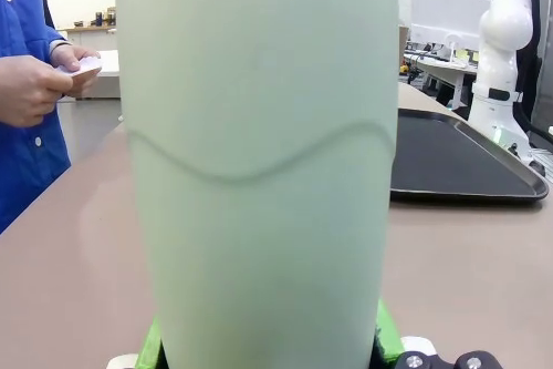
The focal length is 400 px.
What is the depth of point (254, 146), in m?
0.067
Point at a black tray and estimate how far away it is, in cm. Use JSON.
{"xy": [447, 162], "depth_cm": 46.5}
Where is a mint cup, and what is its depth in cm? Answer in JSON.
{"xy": [258, 34], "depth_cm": 6.1}
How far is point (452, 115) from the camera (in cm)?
70.5
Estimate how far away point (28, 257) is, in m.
0.245
